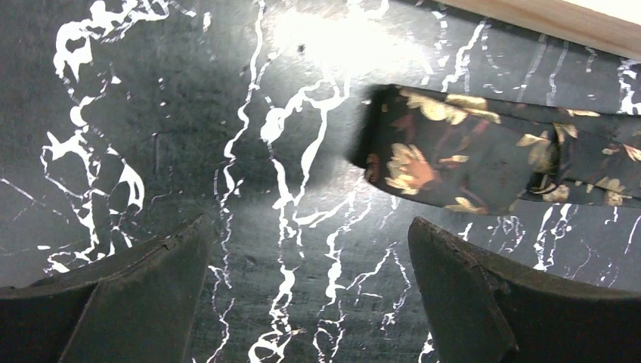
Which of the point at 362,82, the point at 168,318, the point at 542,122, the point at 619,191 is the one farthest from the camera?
the point at 619,191

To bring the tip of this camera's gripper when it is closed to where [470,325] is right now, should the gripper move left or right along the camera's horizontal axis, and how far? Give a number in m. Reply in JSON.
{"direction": "right", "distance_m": 0.046}

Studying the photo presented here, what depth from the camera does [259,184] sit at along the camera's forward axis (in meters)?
0.20

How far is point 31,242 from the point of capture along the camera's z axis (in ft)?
0.62

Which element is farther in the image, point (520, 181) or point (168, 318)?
point (520, 181)

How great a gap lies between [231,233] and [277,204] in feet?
0.11

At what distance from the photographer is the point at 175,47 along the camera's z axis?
169mm

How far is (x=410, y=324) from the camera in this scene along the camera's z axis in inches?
10.27

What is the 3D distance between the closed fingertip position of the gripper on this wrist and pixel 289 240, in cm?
7.1

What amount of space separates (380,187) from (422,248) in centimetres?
5.5

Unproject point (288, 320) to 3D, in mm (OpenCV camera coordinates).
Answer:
(-19, 99, 238)

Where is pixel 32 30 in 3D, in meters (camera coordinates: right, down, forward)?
(-0.136, -0.074, 0.156)

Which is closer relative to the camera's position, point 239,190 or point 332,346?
point 239,190

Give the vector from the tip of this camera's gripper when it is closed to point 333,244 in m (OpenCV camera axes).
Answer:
(0.015, 0.023, 0.074)

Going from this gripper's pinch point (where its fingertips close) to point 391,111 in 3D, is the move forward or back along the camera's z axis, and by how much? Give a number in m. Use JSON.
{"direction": "forward", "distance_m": 0.023}

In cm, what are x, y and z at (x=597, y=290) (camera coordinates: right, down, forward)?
(6.0, 2.2, 6.8)

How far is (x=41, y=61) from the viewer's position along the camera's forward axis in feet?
0.53

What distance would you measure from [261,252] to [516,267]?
0.16m

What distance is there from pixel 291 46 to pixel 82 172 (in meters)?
0.14

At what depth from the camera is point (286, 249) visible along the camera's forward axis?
21.9 centimetres

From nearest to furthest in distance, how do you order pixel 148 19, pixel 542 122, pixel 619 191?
pixel 148 19
pixel 542 122
pixel 619 191

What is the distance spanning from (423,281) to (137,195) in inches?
6.39

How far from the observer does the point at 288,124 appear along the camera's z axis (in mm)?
192

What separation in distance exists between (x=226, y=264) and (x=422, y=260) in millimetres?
134

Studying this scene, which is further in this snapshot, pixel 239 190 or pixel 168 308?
pixel 239 190

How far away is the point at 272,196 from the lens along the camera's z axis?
20.5cm

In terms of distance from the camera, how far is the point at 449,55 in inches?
7.68
